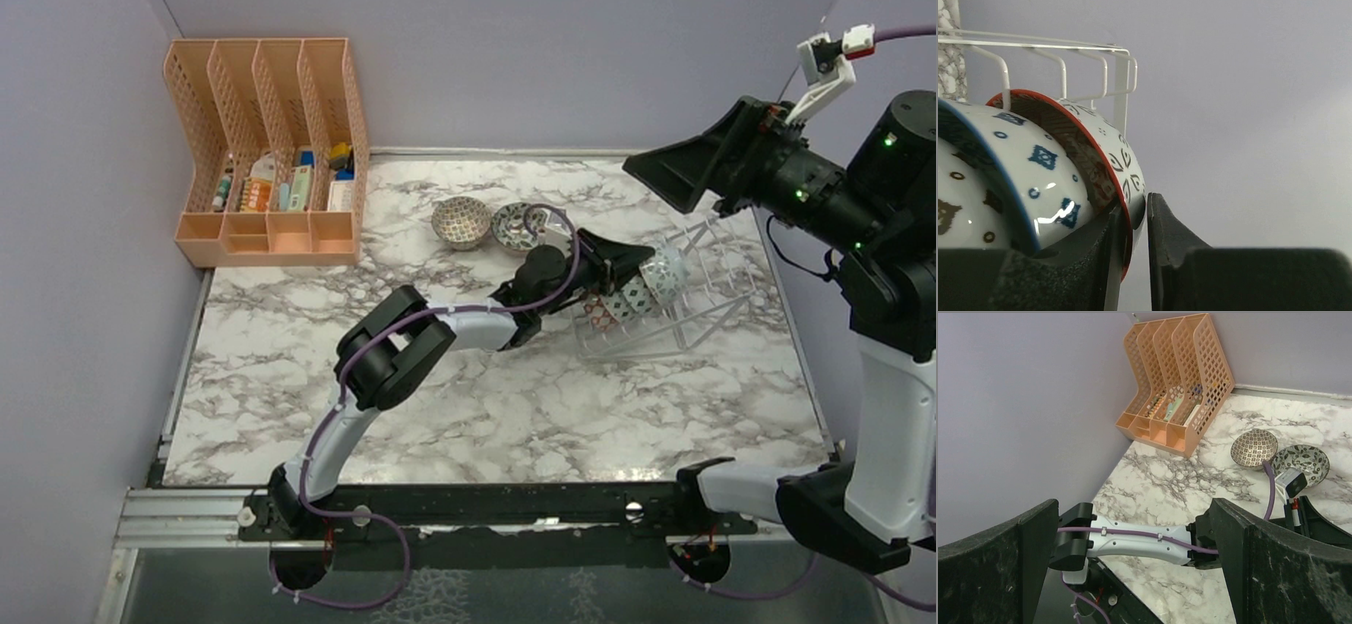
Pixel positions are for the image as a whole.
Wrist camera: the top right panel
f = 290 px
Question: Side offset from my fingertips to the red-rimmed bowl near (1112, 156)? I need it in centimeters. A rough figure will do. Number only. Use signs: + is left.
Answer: +1

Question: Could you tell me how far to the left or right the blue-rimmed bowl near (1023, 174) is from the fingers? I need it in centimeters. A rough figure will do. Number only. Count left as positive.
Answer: +4

